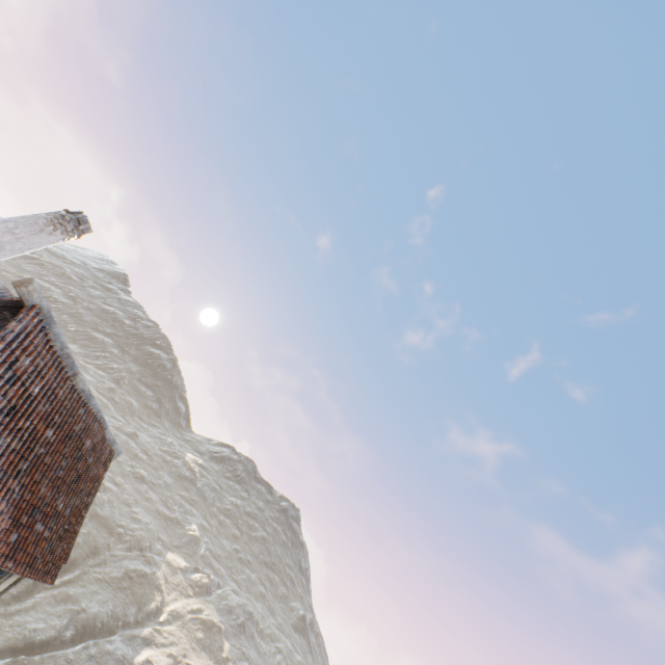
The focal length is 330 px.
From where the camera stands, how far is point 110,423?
2510 inches

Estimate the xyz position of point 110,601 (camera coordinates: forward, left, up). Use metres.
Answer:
(31.00, 20.68, -25.04)

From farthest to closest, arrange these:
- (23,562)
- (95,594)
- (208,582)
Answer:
(208,582) → (95,594) → (23,562)

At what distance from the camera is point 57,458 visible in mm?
8430

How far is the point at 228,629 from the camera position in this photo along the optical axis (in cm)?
4375

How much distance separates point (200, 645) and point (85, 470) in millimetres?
41469

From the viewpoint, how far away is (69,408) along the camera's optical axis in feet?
27.9

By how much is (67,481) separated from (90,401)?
7.09 ft

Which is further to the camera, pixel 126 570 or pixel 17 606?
pixel 126 570

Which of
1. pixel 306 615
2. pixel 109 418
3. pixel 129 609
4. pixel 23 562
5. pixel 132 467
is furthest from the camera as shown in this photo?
pixel 306 615

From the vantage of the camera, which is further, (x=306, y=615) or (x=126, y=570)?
(x=306, y=615)

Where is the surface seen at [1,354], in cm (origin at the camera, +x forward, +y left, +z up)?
(600, 597, -40)

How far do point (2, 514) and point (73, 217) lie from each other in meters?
6.94

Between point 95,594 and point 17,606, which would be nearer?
point 17,606

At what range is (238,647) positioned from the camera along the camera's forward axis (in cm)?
4262

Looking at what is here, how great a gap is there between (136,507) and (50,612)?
936 inches

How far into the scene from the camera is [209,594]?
47.5m

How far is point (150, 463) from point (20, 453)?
6779cm

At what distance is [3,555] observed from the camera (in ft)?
23.0

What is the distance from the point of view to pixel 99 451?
10.7 metres

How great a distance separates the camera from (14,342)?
244 inches

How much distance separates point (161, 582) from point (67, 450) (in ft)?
139

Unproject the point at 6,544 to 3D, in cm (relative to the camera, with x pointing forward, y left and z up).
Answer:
(702, 688, -449)
